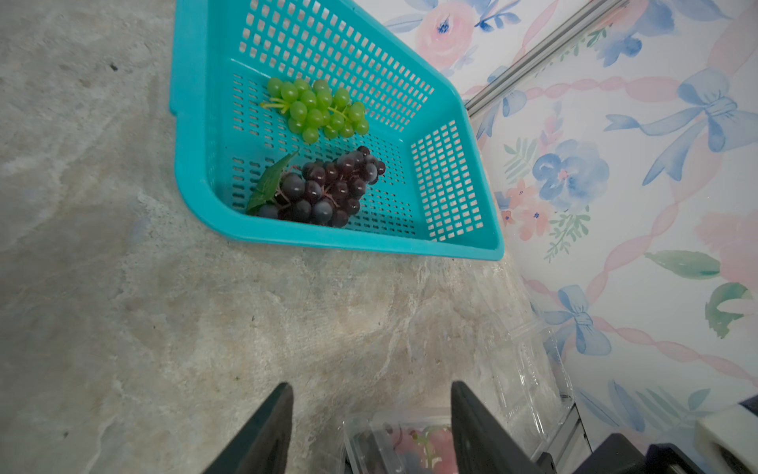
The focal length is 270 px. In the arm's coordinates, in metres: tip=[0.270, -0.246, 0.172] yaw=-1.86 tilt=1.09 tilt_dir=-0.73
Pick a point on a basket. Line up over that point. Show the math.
Basket: at (189, 164)
Going straight down, the gripper lands at: (244, 387)
Gap right in the image ≈ -0.075 m
Gap up in the image ≈ 0.094 m
Image right, in the arm's axes = (cos(yaw), sin(yaw)) = (cos(-1.86), sin(-1.86)) = (-0.285, -0.958)
Image up, in the arm's axes = (-sin(yaw), cos(yaw)) = (0.958, -0.285)
Move = gap right × image right + gap up × image up = -0.075 × (-0.285, -0.958) + 0.094 × (0.958, -0.285) = (0.111, 0.045) m
Goal = tip + move = (0.270, -0.246) + (0.111, 0.045) = (0.381, -0.201) m
Length of the move = √(0.111² + 0.045²) = 0.120 m
Lined up already (within 0.02 m)? 0.120 ≥ 0.02, so no
